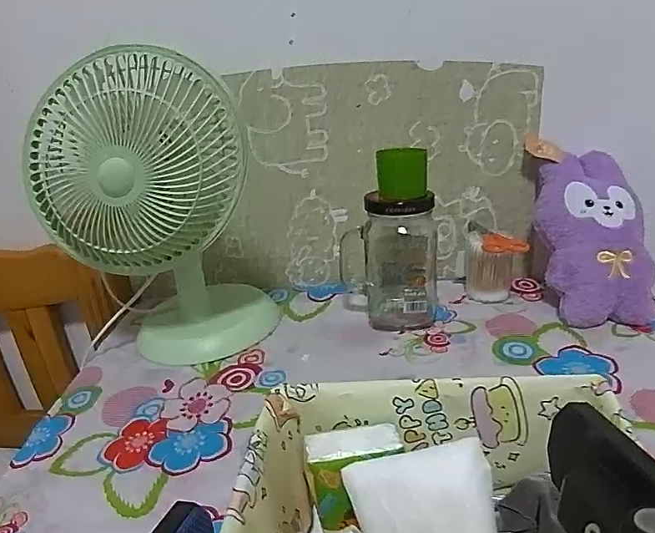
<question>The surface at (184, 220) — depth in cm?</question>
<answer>Approximately 44.2 centimeters.</answer>
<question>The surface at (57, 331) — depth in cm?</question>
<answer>Approximately 71.6 centimeters.</answer>
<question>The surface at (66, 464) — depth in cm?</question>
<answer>Approximately 38.5 centimeters.</answer>
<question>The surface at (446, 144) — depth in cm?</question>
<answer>Approximately 61.0 centimeters.</answer>
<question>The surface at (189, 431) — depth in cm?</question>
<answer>Approximately 41.3 centimeters.</answer>
